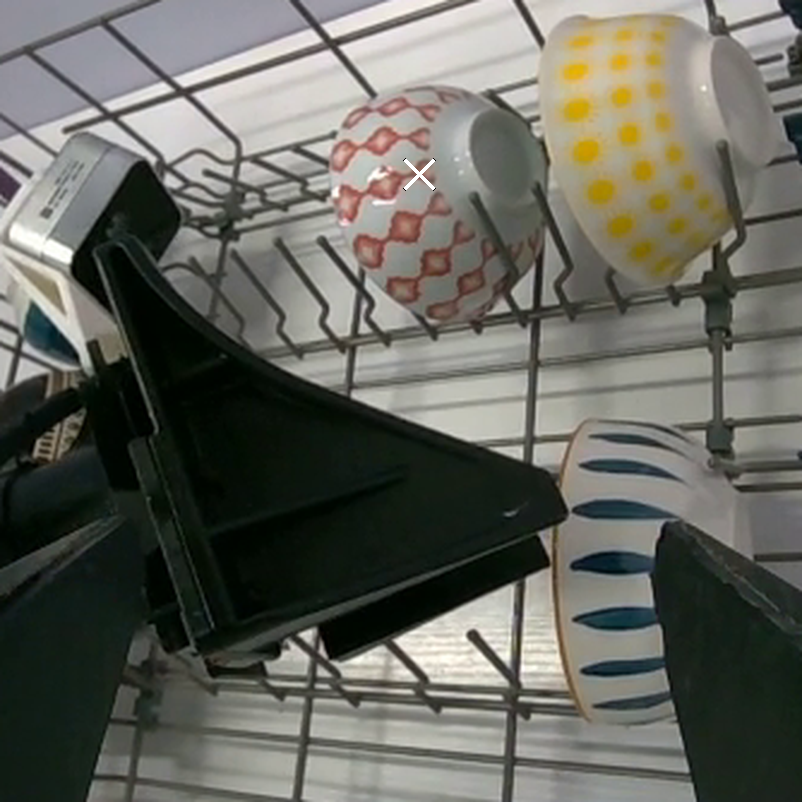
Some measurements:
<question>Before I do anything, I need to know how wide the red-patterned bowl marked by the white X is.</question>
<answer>9.7 centimeters</answer>
